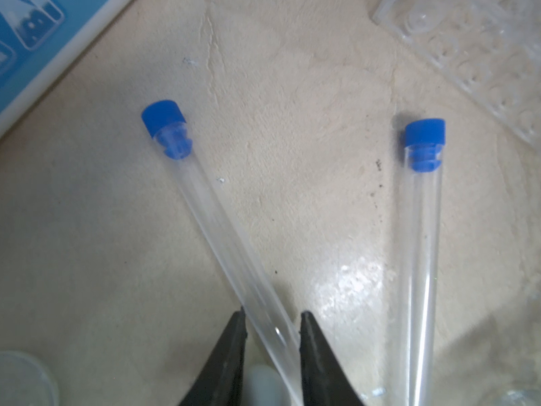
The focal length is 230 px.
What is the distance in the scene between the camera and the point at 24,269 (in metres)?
0.100

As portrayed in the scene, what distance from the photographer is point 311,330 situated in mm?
83

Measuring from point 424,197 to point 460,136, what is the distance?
3.5cm

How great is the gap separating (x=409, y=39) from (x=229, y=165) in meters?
0.106

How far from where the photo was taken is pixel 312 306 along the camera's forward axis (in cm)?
10.7

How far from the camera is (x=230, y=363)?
6.9cm

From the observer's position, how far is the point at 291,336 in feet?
0.342

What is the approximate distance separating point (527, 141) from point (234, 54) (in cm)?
15.1

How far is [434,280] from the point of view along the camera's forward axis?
110 millimetres

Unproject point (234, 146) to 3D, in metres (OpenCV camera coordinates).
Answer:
(-0.017, -0.025, 0.105)

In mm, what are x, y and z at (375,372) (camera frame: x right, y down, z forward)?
(49, 74, 108)

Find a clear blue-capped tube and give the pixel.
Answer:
(220, 225)

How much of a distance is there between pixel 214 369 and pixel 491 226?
0.454 feet

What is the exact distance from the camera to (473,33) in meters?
0.111

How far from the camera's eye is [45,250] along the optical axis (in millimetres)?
101
